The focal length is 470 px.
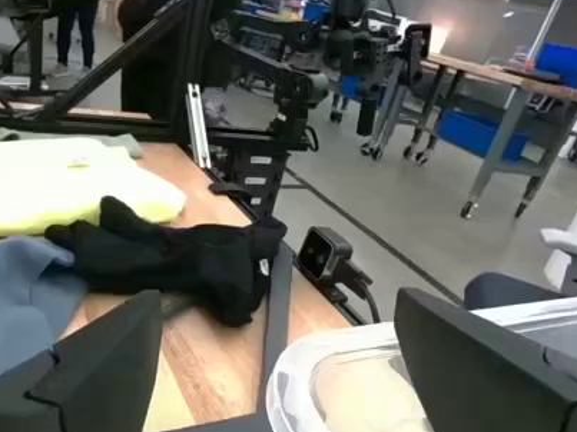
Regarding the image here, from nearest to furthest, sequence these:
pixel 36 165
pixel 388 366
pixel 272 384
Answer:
pixel 272 384 < pixel 388 366 < pixel 36 165

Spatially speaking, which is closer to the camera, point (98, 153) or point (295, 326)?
point (295, 326)

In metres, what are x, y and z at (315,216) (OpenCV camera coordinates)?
(0.163, 0.006, 3.028)

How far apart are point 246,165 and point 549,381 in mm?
845

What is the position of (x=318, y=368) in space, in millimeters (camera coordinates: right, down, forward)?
(9, 50, 154)

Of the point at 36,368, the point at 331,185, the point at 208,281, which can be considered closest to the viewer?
the point at 36,368

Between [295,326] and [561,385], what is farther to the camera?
[295,326]

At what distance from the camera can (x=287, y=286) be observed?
452 mm

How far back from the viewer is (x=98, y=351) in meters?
0.070

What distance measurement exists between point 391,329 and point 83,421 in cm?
13.7

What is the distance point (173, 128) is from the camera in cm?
79.6

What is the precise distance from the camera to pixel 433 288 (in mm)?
2509

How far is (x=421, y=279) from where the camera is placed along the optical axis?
2574 mm

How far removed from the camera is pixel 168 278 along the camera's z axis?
384 mm

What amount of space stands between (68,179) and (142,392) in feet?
1.510

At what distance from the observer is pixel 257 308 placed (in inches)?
15.42

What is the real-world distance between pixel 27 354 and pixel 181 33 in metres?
0.600

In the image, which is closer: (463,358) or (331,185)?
(463,358)

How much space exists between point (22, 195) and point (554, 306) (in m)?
0.445

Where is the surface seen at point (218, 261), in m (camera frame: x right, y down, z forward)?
(-0.061, 0.039, 0.394)

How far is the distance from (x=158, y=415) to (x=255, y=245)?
19.3 centimetres

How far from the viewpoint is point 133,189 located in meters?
0.513

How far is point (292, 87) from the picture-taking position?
89.0cm
